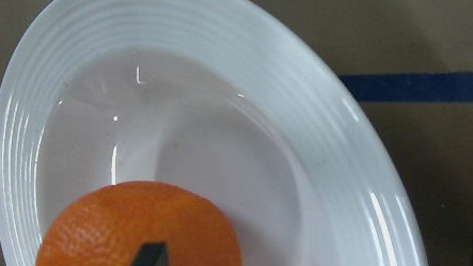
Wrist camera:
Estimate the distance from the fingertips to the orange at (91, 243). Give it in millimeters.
76 mm.

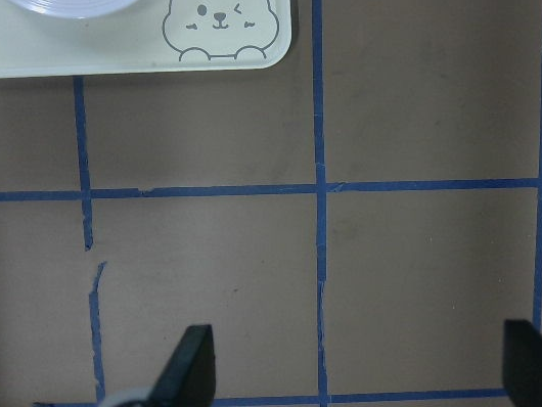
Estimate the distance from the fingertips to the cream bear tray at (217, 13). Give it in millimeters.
396 mm.

